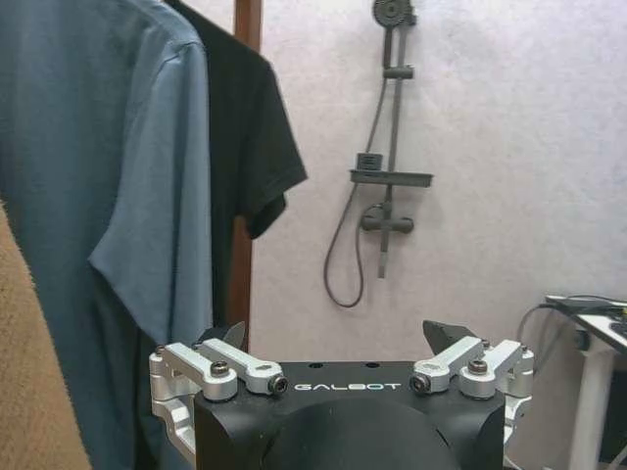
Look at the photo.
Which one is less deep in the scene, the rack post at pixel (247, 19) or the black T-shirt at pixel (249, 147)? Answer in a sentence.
For the rack post at pixel (247, 19) versus the black T-shirt at pixel (249, 147), closer to the camera is the black T-shirt.

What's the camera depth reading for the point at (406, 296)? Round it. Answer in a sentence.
Relative to the camera, the point at (406, 296) sits at a depth of 1.5m.

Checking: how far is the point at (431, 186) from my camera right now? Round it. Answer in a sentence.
Along the camera's viewing axis, the point at (431, 186) is 1.4m out.

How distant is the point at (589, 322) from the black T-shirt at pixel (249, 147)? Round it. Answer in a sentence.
The direct distance between the black T-shirt at pixel (249, 147) and the point at (589, 322) works out to 1.0m.

